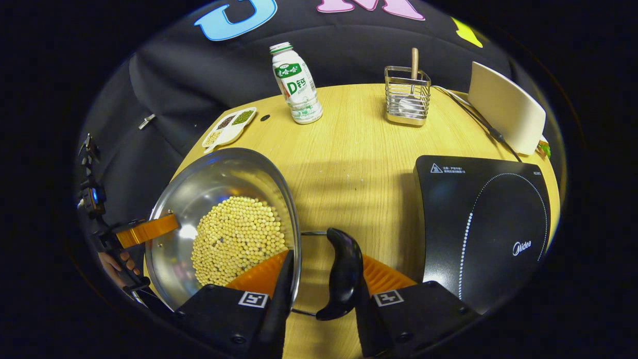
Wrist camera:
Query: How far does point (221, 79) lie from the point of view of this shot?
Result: ~0.452 m.
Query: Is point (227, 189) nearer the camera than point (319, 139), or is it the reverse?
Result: Point (227, 189).
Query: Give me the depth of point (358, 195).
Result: ~0.196 m.
